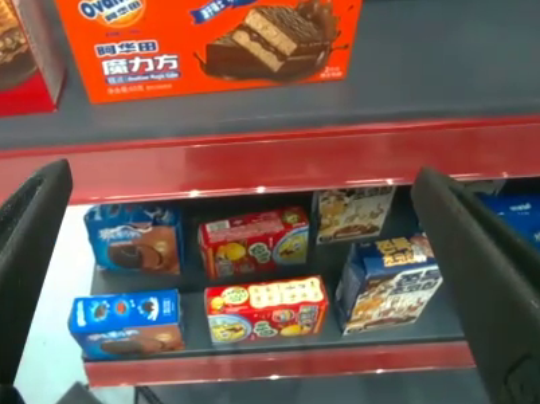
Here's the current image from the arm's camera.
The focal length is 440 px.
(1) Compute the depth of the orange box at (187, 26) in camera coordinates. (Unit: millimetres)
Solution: The depth is 245 mm.
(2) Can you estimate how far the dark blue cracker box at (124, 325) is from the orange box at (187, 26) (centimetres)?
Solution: I get 36.0 cm.
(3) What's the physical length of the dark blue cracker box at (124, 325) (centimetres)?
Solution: I'd say 12.8 cm.
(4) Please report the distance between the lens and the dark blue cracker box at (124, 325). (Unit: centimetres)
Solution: 50.2 cm from the camera.
